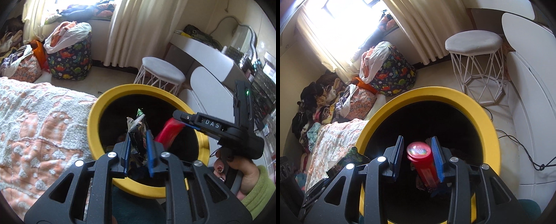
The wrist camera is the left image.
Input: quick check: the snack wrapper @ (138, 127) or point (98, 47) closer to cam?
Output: the snack wrapper @ (138, 127)
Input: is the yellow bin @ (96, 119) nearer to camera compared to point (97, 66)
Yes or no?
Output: yes
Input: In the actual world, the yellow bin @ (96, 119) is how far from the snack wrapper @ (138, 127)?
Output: approximately 10 centimetres
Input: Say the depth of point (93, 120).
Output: approximately 17 centimetres
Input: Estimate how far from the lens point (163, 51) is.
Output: approximately 111 centimetres
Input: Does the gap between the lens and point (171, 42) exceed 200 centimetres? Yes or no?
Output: no
